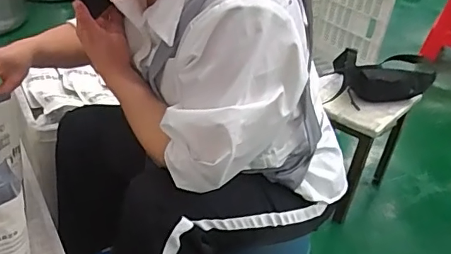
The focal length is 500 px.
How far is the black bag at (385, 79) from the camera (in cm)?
128.1
